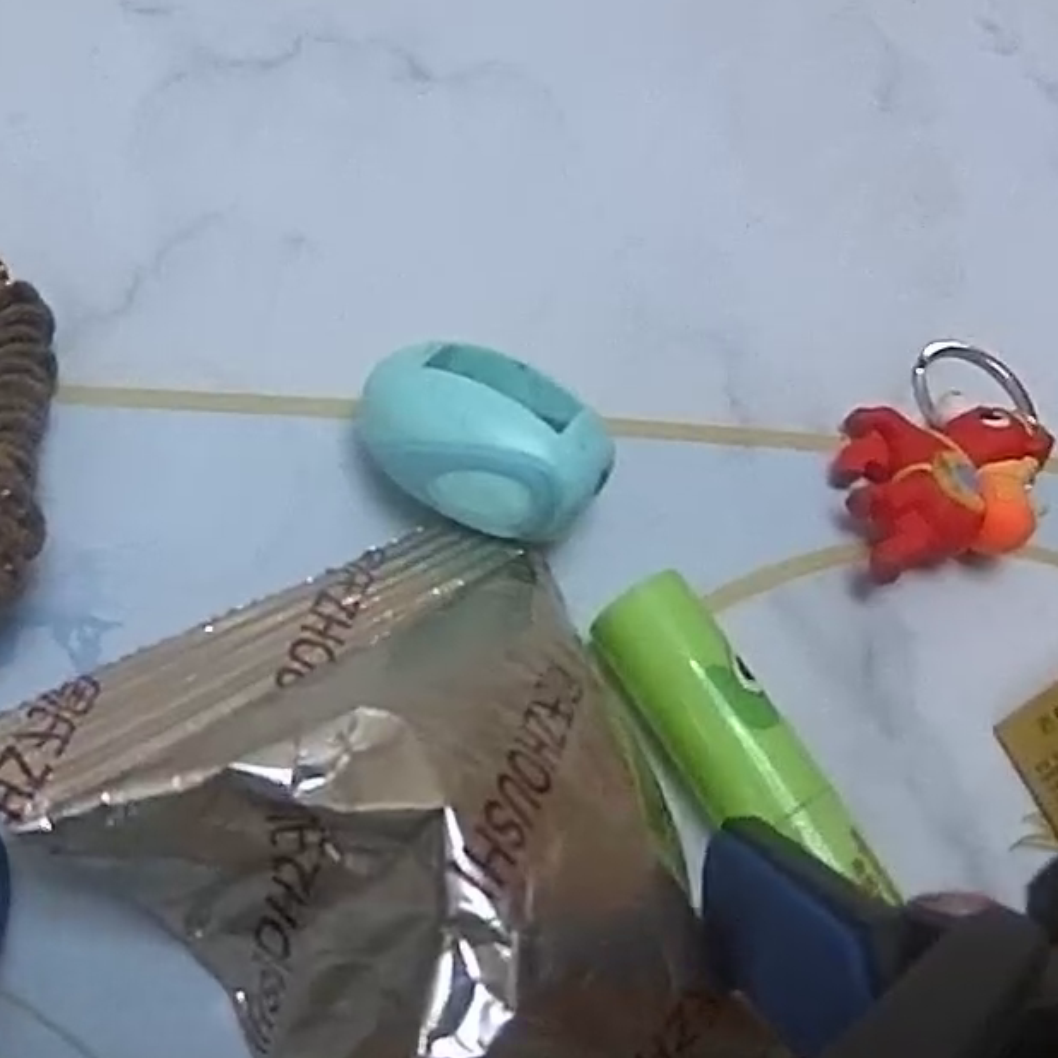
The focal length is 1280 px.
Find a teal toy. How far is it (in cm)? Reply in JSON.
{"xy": [461, 428], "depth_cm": 18.3}
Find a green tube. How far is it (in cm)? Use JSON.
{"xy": [661, 644], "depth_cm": 18.1}
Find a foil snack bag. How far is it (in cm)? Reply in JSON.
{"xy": [386, 798], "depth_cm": 13.1}
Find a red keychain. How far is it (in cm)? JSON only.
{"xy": [937, 490], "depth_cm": 20.6}
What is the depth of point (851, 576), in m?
0.213
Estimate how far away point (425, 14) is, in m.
0.269
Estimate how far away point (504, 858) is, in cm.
13.0
